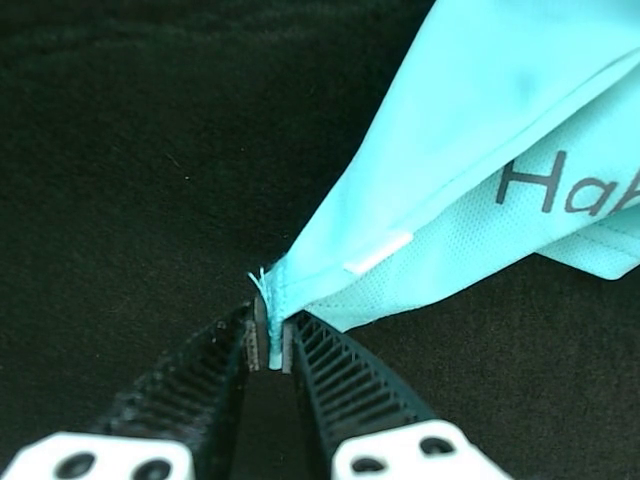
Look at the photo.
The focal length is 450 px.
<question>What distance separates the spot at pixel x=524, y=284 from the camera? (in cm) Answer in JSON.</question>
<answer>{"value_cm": 20.4}</answer>
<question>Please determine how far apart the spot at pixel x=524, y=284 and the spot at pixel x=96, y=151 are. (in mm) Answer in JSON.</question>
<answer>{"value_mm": 199}</answer>
